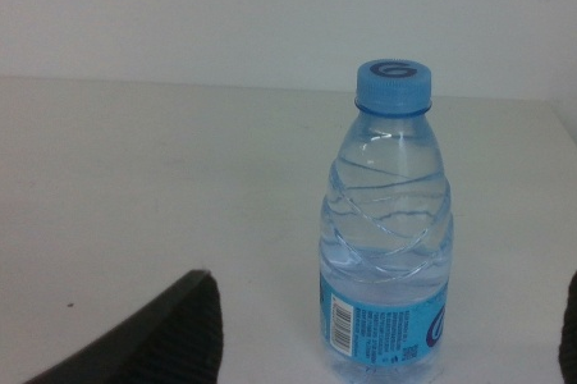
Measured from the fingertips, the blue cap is 126 mm away.
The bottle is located 124 mm from the end effector's fingertips.
